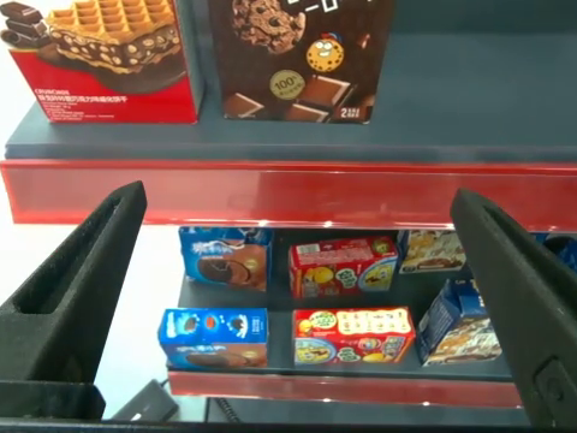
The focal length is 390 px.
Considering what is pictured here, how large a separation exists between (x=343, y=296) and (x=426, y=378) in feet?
0.493

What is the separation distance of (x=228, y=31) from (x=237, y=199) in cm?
8.9

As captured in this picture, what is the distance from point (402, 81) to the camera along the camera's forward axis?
266 mm

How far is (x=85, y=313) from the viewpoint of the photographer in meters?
0.085

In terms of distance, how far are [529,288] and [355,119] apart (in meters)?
0.162

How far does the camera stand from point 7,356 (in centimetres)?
6.7

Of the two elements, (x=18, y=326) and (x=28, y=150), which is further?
(x=28, y=150)

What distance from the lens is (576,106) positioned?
0.830 ft

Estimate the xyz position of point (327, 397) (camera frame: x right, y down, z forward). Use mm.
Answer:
(52, 244, 529)

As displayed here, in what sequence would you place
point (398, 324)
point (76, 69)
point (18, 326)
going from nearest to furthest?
1. point (18, 326)
2. point (76, 69)
3. point (398, 324)

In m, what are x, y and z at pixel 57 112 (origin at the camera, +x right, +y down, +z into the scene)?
(-0.141, -0.063, 0.231)

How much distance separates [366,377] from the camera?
508 mm

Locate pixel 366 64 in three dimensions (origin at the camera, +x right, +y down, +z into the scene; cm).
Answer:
(4.0, -7.9, 20.8)

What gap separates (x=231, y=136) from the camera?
0.228 meters

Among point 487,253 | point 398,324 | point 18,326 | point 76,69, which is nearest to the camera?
point 18,326

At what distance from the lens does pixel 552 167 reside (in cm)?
22.3

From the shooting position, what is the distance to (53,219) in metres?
0.236

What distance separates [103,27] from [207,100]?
73mm

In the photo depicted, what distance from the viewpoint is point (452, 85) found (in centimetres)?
26.4

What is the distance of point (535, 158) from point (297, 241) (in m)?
0.370

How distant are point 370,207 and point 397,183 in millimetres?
20

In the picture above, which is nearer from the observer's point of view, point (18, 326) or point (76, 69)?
point (18, 326)

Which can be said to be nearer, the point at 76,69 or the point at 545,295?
the point at 545,295
